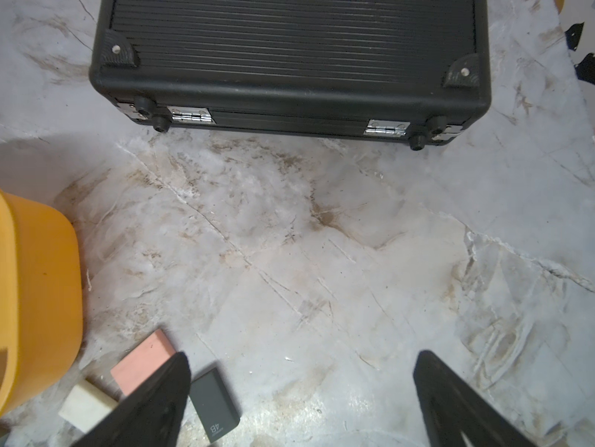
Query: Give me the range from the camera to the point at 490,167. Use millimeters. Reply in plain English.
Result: It's about 232 millimeters away.
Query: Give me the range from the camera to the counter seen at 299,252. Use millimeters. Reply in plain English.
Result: It's about 226 millimeters away.
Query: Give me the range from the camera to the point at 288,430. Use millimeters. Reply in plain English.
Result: It's about 208 millimeters away.
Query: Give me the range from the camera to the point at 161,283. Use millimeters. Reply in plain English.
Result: It's about 224 millimeters away.
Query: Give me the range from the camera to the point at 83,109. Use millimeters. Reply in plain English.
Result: It's about 245 millimeters away.
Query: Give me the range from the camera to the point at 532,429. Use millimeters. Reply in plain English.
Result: It's about 205 millimeters away.
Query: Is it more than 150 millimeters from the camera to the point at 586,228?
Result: Yes.
